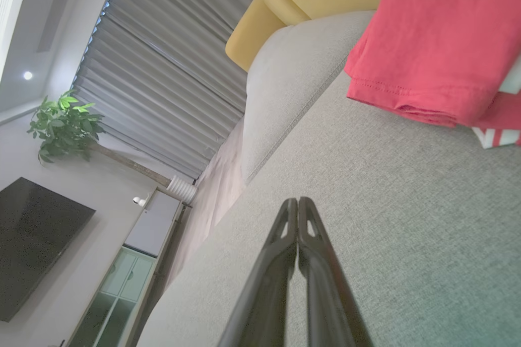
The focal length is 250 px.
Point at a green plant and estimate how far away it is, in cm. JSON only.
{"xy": [63, 123], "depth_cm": 261.0}
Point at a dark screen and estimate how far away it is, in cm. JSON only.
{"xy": [18, 246], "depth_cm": 186.5}
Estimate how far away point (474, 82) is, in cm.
12.5
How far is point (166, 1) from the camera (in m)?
2.89
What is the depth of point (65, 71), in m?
3.11
